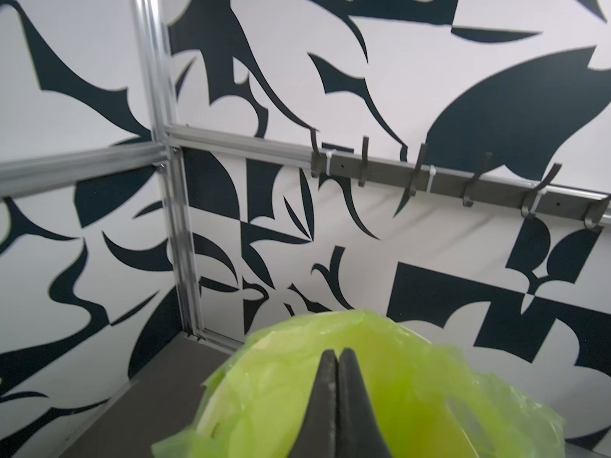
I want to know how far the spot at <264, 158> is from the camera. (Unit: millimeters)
436 mm.
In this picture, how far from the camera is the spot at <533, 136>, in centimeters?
31.2 cm.
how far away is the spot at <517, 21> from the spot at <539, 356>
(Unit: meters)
0.500 m.
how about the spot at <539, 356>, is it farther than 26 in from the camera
No.
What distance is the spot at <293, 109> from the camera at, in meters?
0.413 m.
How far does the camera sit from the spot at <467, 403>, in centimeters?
22.7 cm.
